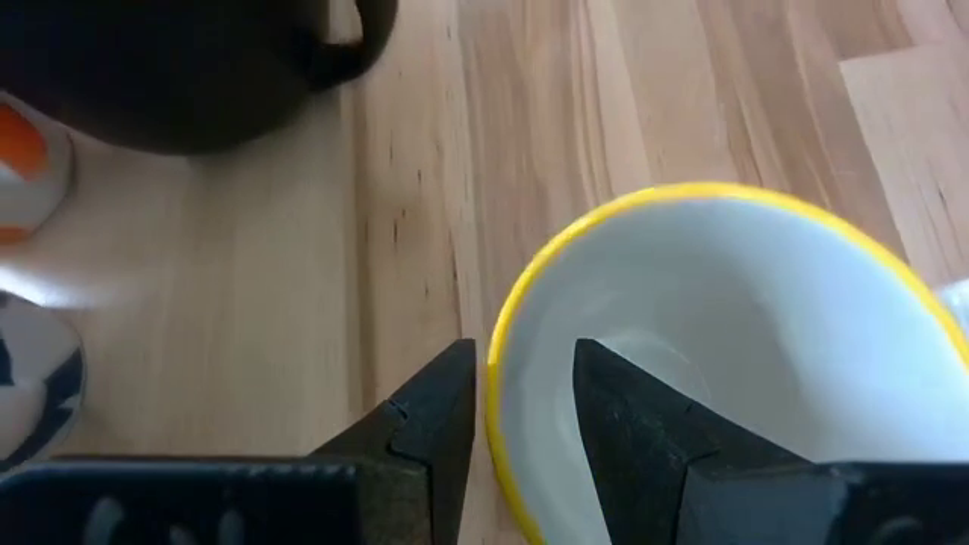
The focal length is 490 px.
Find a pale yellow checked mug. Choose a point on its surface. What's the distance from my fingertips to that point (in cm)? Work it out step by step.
Where the fingertips would meet: pixel (533, 362), depth ≈ 11.0 cm
Pale yellow checked mug: pixel (742, 294), depth ≈ 11.0 cm
Ahead = object depth − fingertip depth = 11.0 − 11.0 = 0.0 cm
Right of the fingertips ≈ 4.7 cm
Down from the fingertips ≈ -1.5 cm
Total distance = √(ahead² + right² + down²) = √(0.0² + 4.7² + (-1.5)²) = 4.9 cm
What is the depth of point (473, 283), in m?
0.206
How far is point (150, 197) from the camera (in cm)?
18.6
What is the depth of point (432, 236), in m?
0.215
